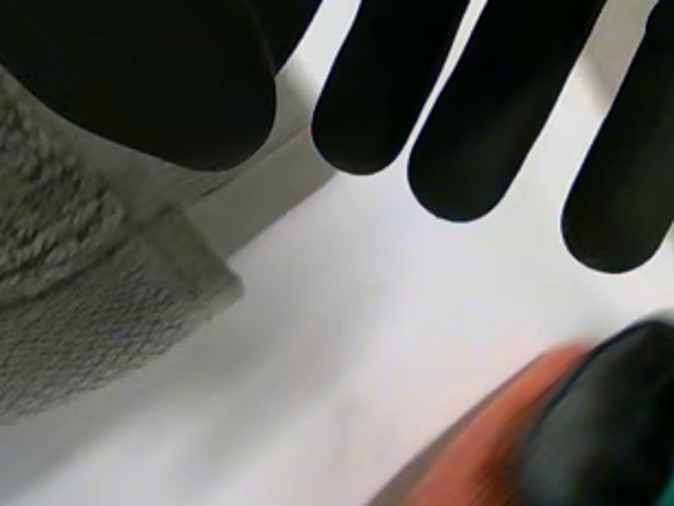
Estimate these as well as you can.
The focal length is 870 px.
1. Calculate the distance from the point at (329, 290) to the point at (548, 250). Use cm. Use a full sentence.
The point at (329, 290) and the point at (548, 250) are 17.0 centimeters apart.
2. Is the point at (329, 290) set back farther from the camera than the point at (585, 90)?
No
3. Camera distance of the point at (528, 454)? Use cm. Use a full sentence.
The distance from the camera to the point at (528, 454) comes out to 23.0 centimeters.
4. Pick the nearer of the point at (548, 250) and the point at (340, 382). Use a full sentence.
Checking the point at (548, 250) against the point at (340, 382), the one with less depth is the point at (340, 382).
5. What's the distance to the point at (390, 369) from the camera position? Use cm. Use a full sentence.
In camera coordinates, the point at (390, 369) has a depth of 29.4 centimeters.
6. What's the depth to the point at (530, 331)? Use cm. Use a full sentence.
The point at (530, 331) lies at roughly 37.5 centimeters from the camera.
7. Can you measure the point at (528, 454) to the point at (390, 369)? Use cm. Use a full sentence.
The distance separating the point at (528, 454) and the point at (390, 369) is roughly 7.3 centimeters.
8. What is the Euclidean distance between the point at (585, 90) and the point at (340, 382)? Use cm. Use a full sentence.
The point at (585, 90) and the point at (340, 382) sit about 35.7 centimeters from each other.
